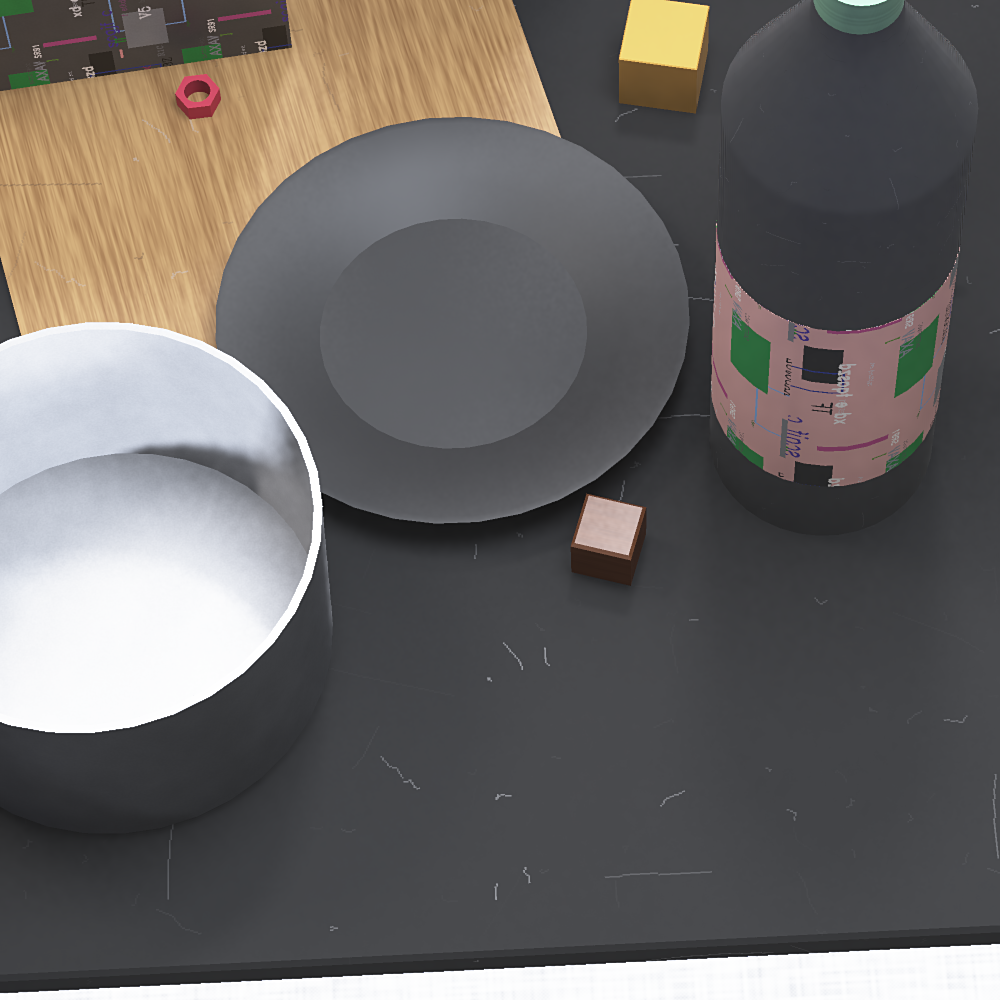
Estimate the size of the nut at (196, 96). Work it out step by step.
Actual size ≈ 1.8 cm
Edges: (176, 99), (219, 94)
Size in pixels = √((219 − 176)² + (99 − 94)²) = 43 px
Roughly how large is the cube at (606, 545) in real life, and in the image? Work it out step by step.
Actual size ≈ 3.1 cm
Edges: (599, 578), (617, 501)
Size in pixels = √((617 − 599)² + (578 − 501)²) = 79 px
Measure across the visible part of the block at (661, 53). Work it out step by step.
Actual size ≈ 3.5 cm
Edges: (621, 48), (705, 60)
Size in pixels = √((705 − 621)² + (60 − 48)²) = 85 px
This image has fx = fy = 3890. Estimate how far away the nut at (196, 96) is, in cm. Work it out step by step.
Depth = focal length × actual size / size in pixels = 3890 × 1.8 / 43 = 162.8 cm
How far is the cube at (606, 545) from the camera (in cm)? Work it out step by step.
Depth = focal length × actual size / size in pixels = 3890 × 3.1 / 79 = 152.6 cm
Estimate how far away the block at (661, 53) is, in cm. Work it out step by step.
Depth = focal length × actual size / size in pixels = 3890 × 3.5 / 85 = 160.2 cm
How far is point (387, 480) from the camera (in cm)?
151.8
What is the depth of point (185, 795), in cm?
144.6
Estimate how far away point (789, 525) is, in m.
1.52
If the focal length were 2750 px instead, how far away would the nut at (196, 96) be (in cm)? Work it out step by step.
Depth = focal length × actual size / size in pixels = 2750 × 1.8 / 43 = 115.1 cm
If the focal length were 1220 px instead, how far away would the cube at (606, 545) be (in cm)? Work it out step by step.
Depth = focal length × actual size / size in pixels = 1220 × 3.1 / 79 = 47.9 cm
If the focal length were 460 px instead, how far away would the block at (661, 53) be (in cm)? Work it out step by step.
Depth = focal length × actual size / size in pixels = 460 × 3.5 / 85 = 18.9 cm
